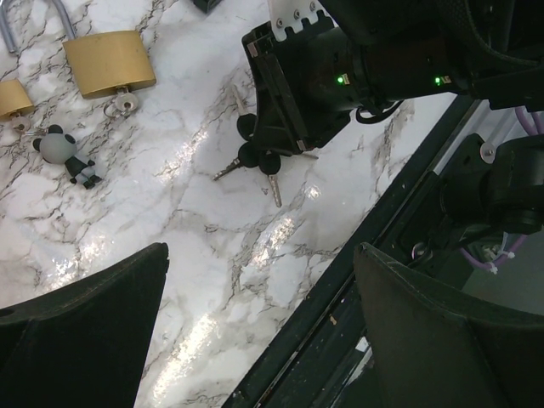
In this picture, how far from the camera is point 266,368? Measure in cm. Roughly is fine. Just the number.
34
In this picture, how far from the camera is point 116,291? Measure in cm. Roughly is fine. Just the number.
10
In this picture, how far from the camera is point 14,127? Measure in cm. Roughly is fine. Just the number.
28
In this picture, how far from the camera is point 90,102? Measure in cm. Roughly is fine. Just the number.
31
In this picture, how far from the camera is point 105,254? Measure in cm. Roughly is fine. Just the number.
30
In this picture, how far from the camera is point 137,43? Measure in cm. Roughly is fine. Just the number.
31
